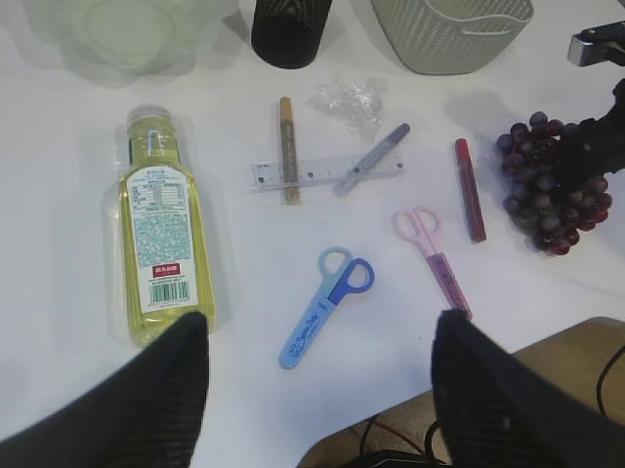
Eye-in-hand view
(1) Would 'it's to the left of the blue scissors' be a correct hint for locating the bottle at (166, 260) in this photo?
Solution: yes
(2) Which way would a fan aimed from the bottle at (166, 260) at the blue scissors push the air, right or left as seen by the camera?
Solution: right
